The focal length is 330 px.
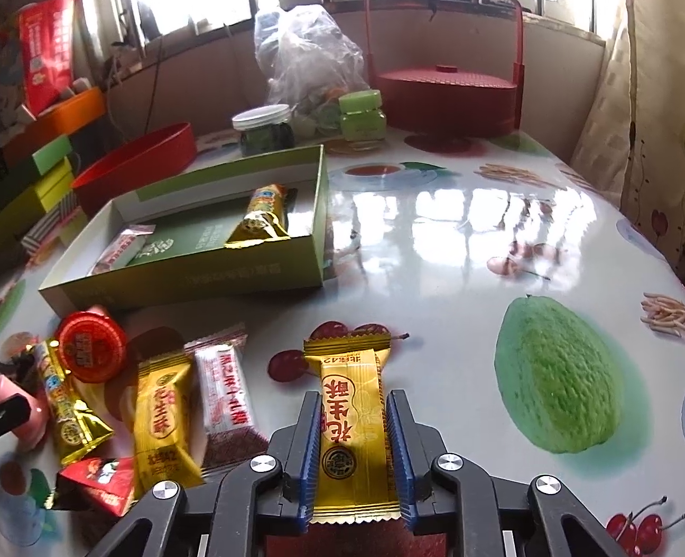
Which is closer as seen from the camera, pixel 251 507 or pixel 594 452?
pixel 251 507

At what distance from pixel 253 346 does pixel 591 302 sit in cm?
19.9

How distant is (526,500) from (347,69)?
0.486m

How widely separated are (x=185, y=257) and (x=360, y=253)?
0.357 feet

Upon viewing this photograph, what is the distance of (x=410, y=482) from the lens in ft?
0.222

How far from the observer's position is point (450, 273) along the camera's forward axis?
0.188m

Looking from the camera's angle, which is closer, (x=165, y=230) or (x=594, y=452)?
(x=594, y=452)

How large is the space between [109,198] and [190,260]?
306 millimetres

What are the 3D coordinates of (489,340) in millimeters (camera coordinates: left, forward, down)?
(-73, 149, 30)

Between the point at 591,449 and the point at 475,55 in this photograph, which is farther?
the point at 475,55

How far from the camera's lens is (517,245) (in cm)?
20.1

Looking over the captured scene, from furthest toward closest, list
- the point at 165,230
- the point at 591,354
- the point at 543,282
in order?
the point at 165,230 → the point at 543,282 → the point at 591,354

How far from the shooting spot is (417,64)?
51.3 cm

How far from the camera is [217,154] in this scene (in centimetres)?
44.1

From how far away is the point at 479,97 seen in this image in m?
0.346

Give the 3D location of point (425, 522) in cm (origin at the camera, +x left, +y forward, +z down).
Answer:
(-1.9, 5.9, 5.6)

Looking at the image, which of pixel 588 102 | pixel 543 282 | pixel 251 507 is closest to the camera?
pixel 251 507

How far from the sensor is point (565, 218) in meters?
0.221

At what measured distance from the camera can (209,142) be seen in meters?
0.517

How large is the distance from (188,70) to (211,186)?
0.478m

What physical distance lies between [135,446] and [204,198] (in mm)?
253

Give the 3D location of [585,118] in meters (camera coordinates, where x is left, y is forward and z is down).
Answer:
(-0.524, 0.504, -0.375)

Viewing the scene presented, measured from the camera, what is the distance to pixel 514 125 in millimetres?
410
